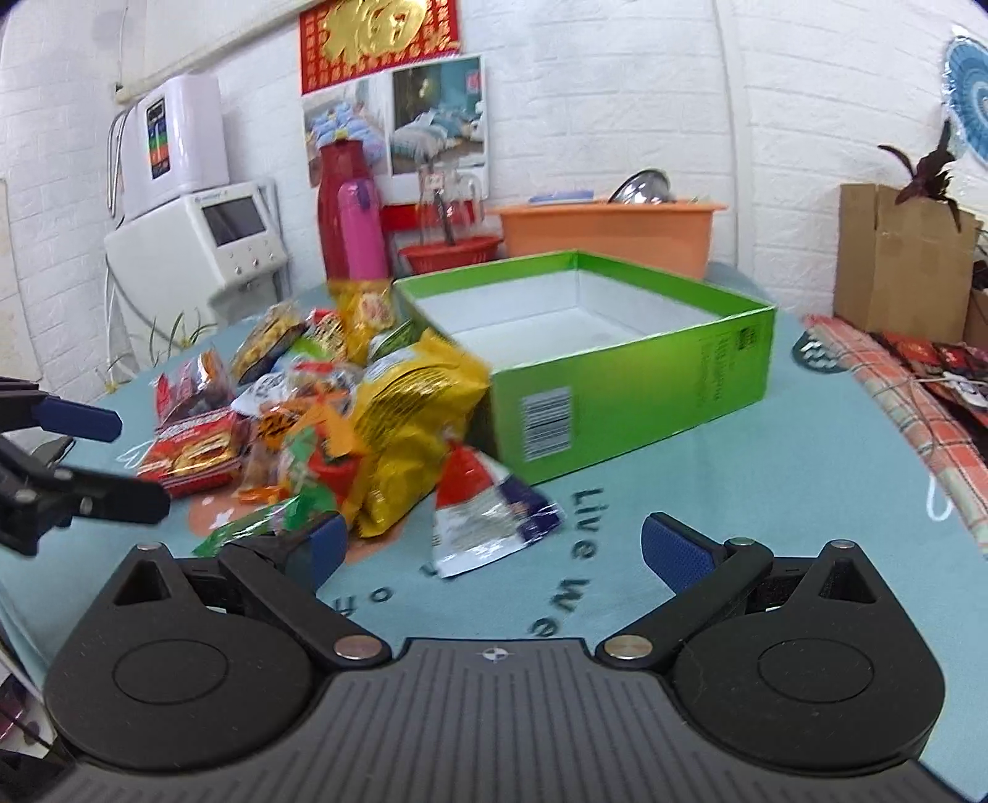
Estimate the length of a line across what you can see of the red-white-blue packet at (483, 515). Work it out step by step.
True span: about 5.5 cm
Edges: (441, 577), (512, 476)
Span in the image = sqrt((512 - 441)^2 + (577 - 476)^2) = 123 px
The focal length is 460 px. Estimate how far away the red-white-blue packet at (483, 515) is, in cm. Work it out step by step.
Depth = focal length * true span / span in the image = 460 * 5.5 / 123 = 20.6 cm
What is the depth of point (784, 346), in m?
0.370
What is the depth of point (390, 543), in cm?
21.1
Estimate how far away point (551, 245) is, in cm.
56.9
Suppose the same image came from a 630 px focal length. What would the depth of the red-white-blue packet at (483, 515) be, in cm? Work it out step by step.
Depth = focal length * true span / span in the image = 630 * 5.5 / 123 = 28.2 cm
